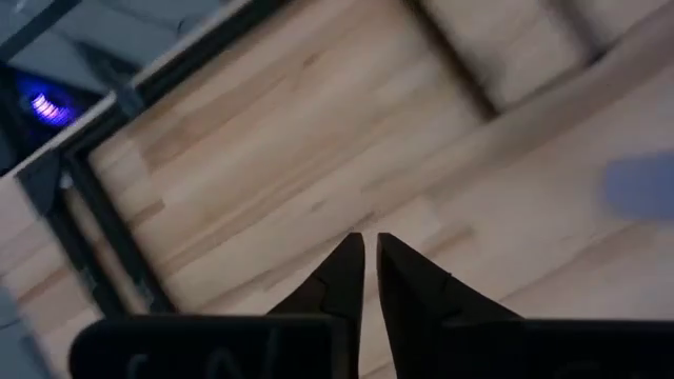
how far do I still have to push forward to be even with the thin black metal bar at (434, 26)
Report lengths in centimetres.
26.9 cm

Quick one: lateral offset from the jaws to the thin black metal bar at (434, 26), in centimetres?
right: 8.2 cm

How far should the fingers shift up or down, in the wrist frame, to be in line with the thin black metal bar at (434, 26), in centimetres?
up: 9.4 cm

